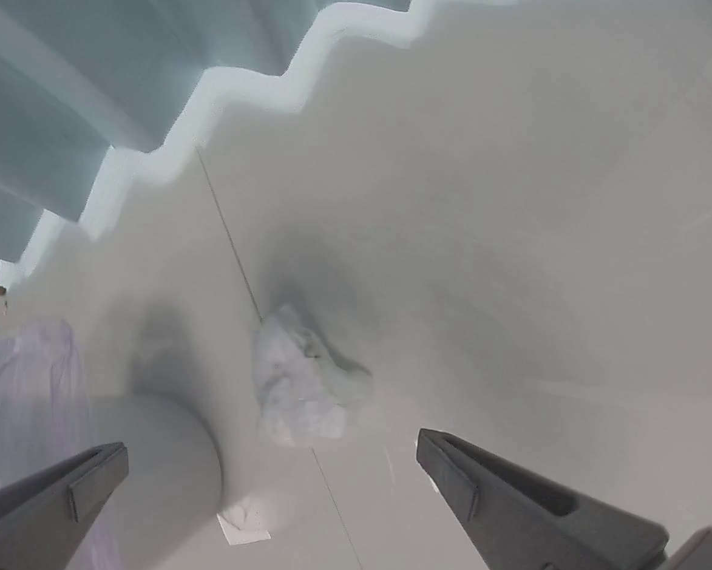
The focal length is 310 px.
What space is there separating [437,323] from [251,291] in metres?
0.198

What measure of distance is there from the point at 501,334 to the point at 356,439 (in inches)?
6.74

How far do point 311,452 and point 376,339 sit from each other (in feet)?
0.434

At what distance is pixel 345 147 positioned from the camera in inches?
14.11

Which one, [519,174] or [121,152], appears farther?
[121,152]

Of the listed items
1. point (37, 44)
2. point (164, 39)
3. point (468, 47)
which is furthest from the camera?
point (468, 47)

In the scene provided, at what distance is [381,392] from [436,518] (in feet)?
0.460

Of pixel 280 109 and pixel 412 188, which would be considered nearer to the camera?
pixel 412 188

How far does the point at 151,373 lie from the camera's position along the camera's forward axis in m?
0.326

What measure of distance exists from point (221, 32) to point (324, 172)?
0.225m

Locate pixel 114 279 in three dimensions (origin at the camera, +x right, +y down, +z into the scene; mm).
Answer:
(-343, -10, 363)

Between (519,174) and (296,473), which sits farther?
(519,174)

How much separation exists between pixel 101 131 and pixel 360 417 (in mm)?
505

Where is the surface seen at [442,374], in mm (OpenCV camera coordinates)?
(84, 83, 295)

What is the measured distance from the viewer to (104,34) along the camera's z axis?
21.1cm

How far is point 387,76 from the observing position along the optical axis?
0.374m

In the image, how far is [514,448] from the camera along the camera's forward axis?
0.273 m

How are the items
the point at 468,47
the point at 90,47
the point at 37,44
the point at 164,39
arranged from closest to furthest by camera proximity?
the point at 37,44 → the point at 90,47 → the point at 164,39 → the point at 468,47

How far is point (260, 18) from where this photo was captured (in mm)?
273

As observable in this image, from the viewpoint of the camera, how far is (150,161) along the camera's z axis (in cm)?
40.0

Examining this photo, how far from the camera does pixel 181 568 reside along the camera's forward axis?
266 millimetres

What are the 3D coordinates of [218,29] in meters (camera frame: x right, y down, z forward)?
(-0.150, -0.319, 0.296)

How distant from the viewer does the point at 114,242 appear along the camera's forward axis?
1.238 ft
